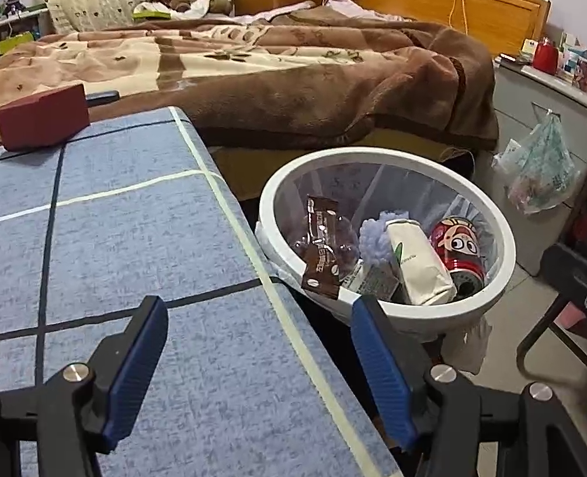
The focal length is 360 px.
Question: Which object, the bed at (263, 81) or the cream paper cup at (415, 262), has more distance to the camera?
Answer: The bed.

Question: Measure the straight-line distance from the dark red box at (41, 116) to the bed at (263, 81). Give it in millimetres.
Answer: Approx. 484 millimetres.

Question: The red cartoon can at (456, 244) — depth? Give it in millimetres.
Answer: Approx. 305 millimetres.

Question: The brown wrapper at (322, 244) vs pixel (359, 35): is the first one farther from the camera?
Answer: Nope.

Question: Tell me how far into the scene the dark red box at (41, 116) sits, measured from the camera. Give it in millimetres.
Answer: Approx. 341 millimetres.

